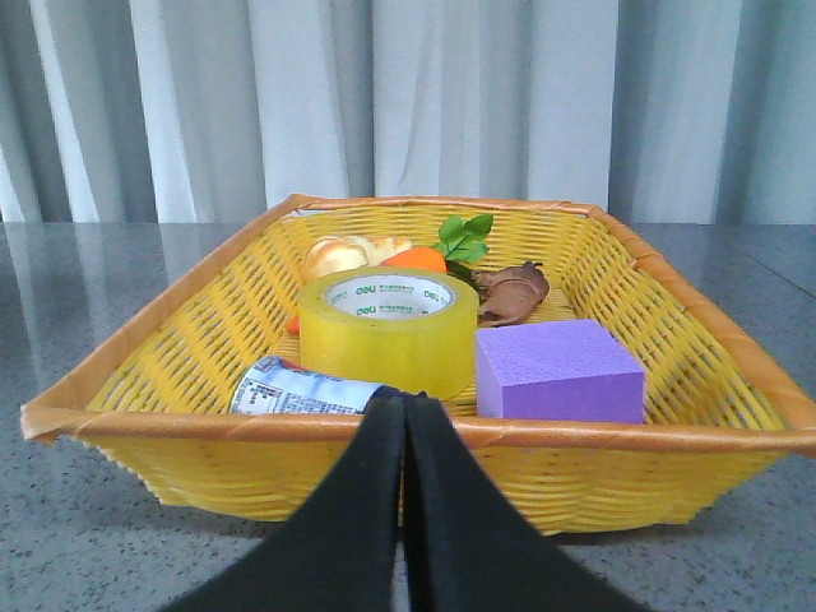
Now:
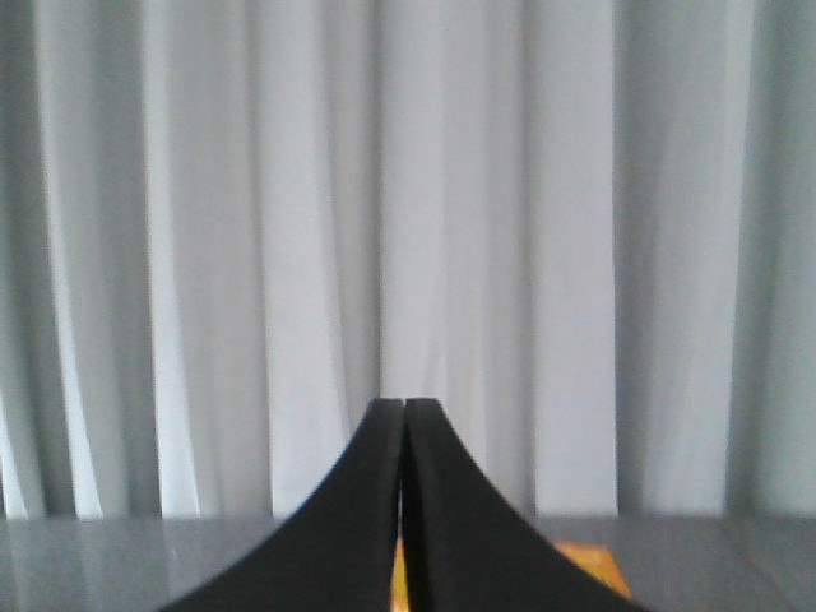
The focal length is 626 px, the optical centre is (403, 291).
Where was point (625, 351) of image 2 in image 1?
[631, 50]
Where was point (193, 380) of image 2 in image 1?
[179, 77]
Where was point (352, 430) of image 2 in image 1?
[346, 138]
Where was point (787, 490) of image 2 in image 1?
[780, 200]
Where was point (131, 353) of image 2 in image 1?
[114, 51]
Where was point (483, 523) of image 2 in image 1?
on the gripper
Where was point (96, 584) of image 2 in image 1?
[95, 258]
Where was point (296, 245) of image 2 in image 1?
out of view
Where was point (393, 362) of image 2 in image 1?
[388, 57]
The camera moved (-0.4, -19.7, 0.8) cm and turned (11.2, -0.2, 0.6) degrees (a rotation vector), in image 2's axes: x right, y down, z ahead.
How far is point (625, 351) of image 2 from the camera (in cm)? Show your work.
Same point in image 1: (631, 50)
Lens distortion: small
Corrected for the turn = (631, 50) rotated by (-11.2, 0.2, -0.6) degrees = (619, 180)
Parallax in y = 180 − 351 = -171 px
Pixels from centre = 180 − 291 = -111 px
Depth = (focal length × move down − pixels from centre × move ahead) ÷ parallax = (626 × (-19.7) − (-111) × 0.8) ÷ (-171) = (-12332.2 − (-88.8)) ÷ (-171) = -12243.4 ÷ (-171) = 71.6 cm
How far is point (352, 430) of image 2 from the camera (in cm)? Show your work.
Same point in image 1: (346, 138)
Lens distortion: small
Corrected for the turn = (346, 138) rotated by (-11.2, 0.2, -0.6) degrees = (349, 264)
Parallax in y = 264 − 430 = -166 px
Pixels from centre = 264 − 291 = -27 px
Depth = (focal length × move down − pixels from centre × move ahead) ÷ parallax = (626 × (-19.7) − (-27) × 0.8) ÷ (-166) = (-12332.2 − (-21.6)) ÷ (-166) = -12310.6 ÷ (-166) = 74.2 cm
